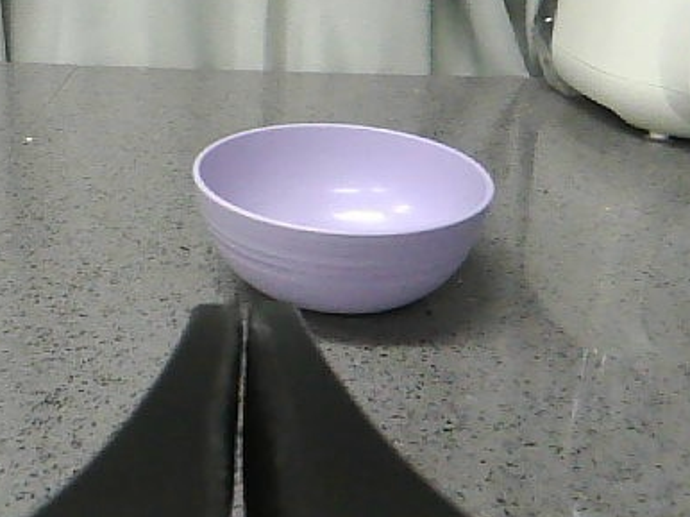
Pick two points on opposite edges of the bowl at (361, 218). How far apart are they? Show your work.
Real span ≈ 11.6 cm
Opposite edges: (204, 218), (483, 218)
Span in the image = 483 - 204 = 279 px
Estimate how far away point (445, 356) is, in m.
0.368
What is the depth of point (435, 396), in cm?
34.3
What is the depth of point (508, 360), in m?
0.367
